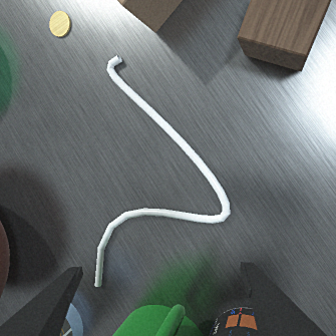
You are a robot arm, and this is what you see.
Does the coin sit on the left-hand side of the gripper in this picture? (yes/no)
yes
Across and up/down, how far is the cube at [285, 15] from where the TCP is pointing?
right: 70 mm and up: 109 mm
How far ahead, along the approach direction, is the cube at [285, 15] from the gripper fingers?
82 mm
how far ahead of the gripper tips is the coin along its axis
190 mm
by how far is the coin above or below the gripper axis in the wrist cam image
up: 113 mm
